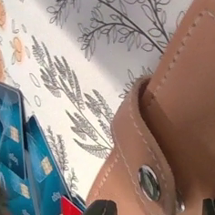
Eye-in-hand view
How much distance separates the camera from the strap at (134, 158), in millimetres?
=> 107
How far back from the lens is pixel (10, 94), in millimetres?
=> 238
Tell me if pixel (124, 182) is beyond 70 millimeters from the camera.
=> Yep
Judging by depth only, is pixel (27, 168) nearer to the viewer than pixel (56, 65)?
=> Nope
